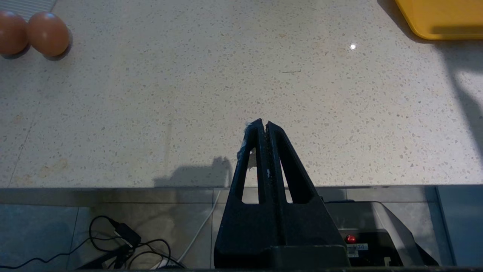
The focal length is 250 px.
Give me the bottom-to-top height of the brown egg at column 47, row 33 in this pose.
4 cm
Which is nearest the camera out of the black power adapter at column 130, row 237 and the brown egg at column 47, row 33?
the brown egg
